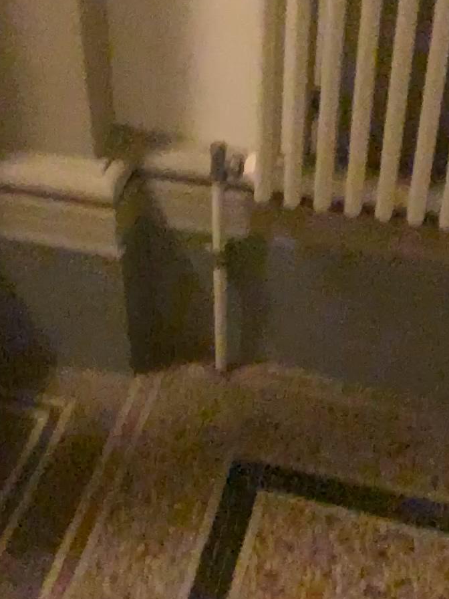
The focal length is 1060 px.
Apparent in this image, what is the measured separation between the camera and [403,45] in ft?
4.90

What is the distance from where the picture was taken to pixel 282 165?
5.23 feet

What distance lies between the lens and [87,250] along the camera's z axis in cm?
177

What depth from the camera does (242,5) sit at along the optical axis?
157 centimetres

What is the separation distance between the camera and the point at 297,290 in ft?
6.05

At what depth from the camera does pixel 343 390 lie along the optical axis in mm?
1887

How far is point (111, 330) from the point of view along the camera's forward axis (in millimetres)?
1879

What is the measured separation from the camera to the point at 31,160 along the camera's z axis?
1.70 metres

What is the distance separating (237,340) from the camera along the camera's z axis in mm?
1936

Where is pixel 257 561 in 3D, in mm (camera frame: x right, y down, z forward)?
(49, 390, 1616)

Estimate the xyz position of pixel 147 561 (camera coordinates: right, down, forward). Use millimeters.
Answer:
(-117, 392, 1617)

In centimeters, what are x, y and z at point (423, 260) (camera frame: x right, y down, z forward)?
(32, -6, 173)
